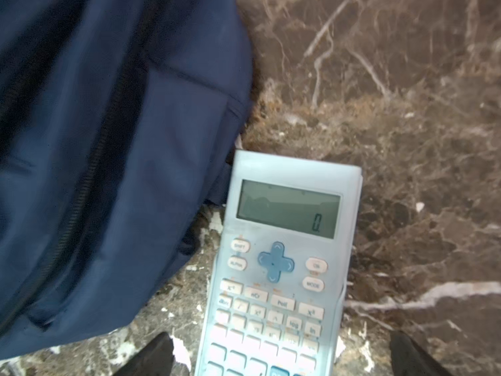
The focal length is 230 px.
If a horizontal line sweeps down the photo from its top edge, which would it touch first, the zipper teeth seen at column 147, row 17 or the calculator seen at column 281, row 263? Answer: The zipper teeth.
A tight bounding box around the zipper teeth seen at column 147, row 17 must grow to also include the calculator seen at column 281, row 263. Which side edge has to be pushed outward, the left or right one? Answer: Right.
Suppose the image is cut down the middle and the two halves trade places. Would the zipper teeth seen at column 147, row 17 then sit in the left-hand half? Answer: No.
